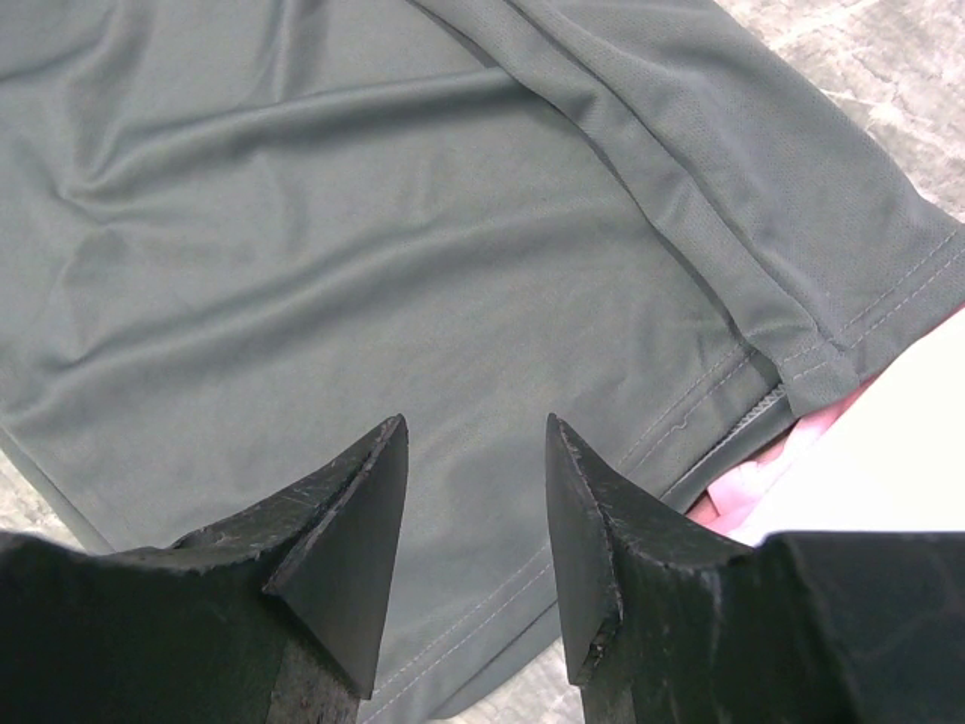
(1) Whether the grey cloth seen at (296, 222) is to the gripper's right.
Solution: no
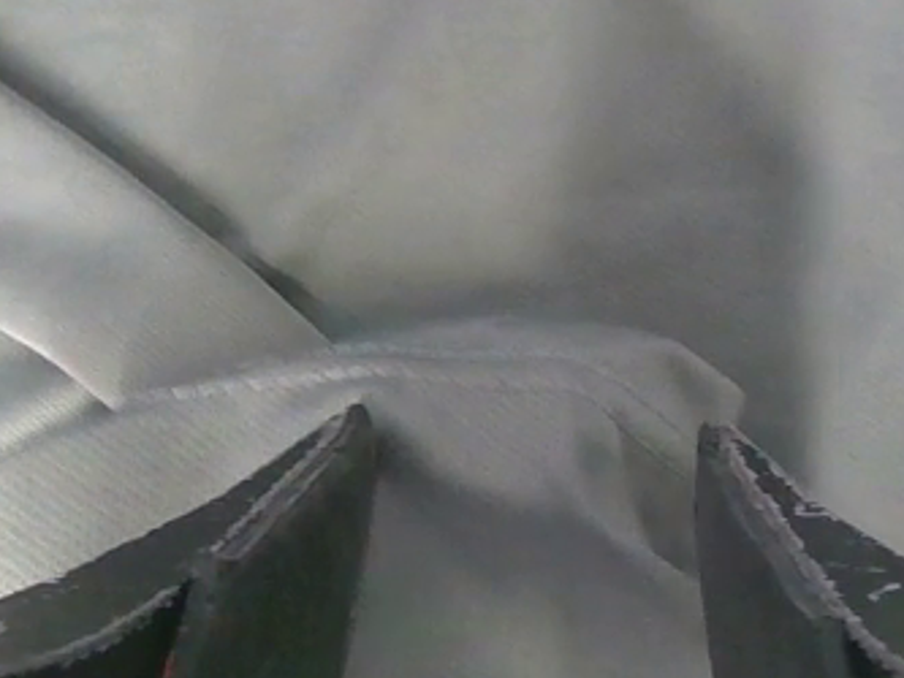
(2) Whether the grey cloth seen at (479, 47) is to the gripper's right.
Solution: no
